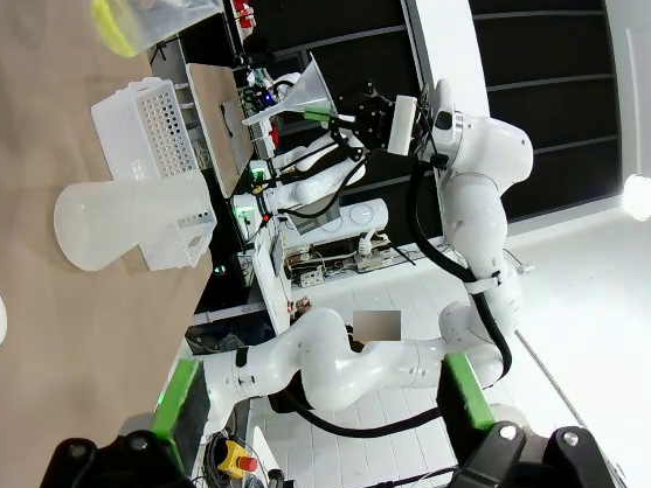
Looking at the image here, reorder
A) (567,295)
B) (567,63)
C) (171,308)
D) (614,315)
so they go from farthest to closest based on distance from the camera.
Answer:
(567,63) > (567,295) > (614,315) > (171,308)

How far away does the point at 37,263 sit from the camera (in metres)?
0.350

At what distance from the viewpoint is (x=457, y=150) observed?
1.908 feet

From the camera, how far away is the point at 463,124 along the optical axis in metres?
0.565

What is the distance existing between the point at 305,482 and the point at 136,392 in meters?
2.702

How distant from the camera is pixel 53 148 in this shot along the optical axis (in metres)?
0.409

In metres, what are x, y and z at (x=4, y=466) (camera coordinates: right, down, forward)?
(-0.249, 0.172, 0.225)

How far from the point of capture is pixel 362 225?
408.2 centimetres

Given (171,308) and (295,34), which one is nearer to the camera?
(171,308)

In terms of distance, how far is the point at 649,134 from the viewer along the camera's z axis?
3900 millimetres

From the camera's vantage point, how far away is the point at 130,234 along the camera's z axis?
427mm

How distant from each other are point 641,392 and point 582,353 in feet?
2.139

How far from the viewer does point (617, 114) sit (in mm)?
4361

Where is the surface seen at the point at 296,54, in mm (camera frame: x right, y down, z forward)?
(-313, -2055, 4257)

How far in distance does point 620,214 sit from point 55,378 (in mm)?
5856

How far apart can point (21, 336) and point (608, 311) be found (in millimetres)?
4115

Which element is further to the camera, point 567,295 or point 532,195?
point 532,195

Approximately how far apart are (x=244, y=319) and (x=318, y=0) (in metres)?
3.446

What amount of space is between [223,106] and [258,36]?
260.6 cm

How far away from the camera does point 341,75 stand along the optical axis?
4404mm

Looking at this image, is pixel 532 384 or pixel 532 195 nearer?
pixel 532 384

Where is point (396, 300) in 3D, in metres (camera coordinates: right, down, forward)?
(0.772, 0.612, 4.507)

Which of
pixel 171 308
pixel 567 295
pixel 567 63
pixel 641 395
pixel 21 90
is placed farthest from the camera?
pixel 567 63
